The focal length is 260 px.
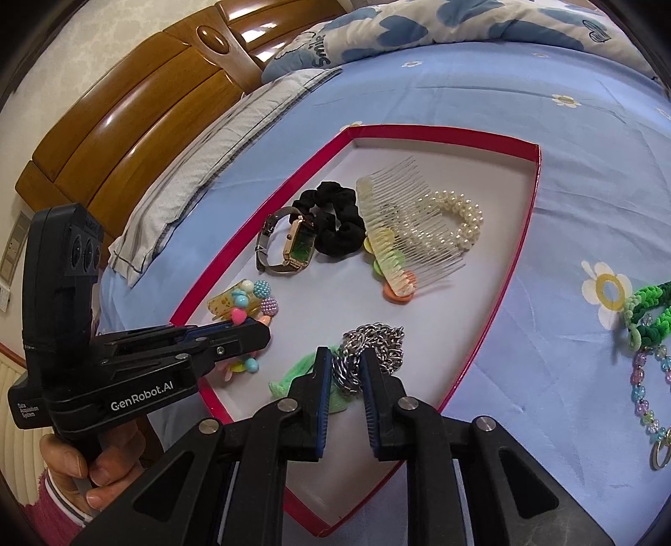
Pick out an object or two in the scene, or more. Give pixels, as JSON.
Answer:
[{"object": "red-rimmed tray", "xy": [495, 294]}, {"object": "silver chain", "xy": [381, 339]}]

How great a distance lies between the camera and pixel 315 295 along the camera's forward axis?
181 mm

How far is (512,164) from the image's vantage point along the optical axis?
0.16m

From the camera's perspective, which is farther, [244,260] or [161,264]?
[161,264]

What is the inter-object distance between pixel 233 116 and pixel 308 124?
0.28 m

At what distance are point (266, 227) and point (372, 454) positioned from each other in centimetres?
19.9

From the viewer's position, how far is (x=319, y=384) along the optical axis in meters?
0.09

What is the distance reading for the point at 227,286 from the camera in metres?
0.23

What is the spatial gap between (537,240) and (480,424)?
13.1cm

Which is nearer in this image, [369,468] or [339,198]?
[369,468]

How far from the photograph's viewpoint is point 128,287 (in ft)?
1.23

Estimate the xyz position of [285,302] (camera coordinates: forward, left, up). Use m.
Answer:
(0.189, 0.041, -0.010)

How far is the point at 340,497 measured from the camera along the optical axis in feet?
0.33

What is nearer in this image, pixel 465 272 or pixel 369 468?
pixel 369 468

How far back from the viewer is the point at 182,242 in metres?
0.35

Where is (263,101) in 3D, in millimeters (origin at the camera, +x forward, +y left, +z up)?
(481, 186, 446)

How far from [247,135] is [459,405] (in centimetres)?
58.7

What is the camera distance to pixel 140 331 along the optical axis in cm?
14.4
